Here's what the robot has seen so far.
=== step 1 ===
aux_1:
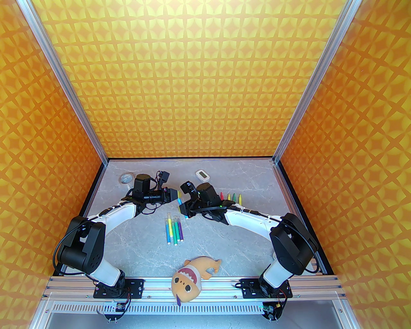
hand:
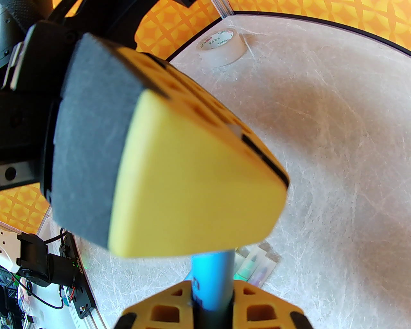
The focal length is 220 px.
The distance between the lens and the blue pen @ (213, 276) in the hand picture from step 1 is 0.063 meters.
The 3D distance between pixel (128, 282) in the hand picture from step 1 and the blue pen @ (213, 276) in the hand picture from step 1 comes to 0.274 meters.
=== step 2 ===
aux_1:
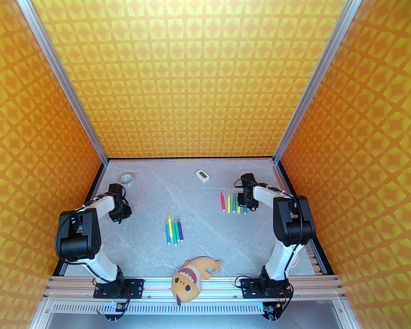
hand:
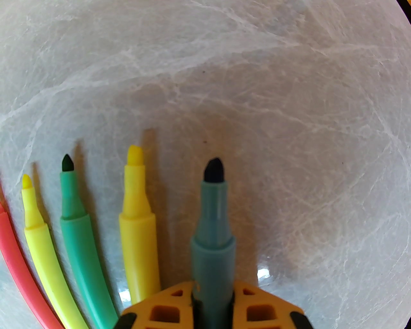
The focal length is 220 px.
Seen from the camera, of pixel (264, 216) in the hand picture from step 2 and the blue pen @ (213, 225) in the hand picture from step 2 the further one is pixel (264, 216) in the hand picture from step 2.
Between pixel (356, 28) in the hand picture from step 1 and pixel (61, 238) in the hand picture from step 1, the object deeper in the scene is pixel (61, 238) in the hand picture from step 1.
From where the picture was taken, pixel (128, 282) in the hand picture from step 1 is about 0.276 meters away.
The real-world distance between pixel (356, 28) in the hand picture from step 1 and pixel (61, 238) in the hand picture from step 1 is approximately 0.808 meters.
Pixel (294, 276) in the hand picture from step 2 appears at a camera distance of 0.094 meters.
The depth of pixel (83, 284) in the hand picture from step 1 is 0.308 meters.
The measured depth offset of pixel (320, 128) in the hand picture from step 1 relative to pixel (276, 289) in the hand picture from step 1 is 0.050 meters.
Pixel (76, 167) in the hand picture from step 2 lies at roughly 0.083 meters from the camera.
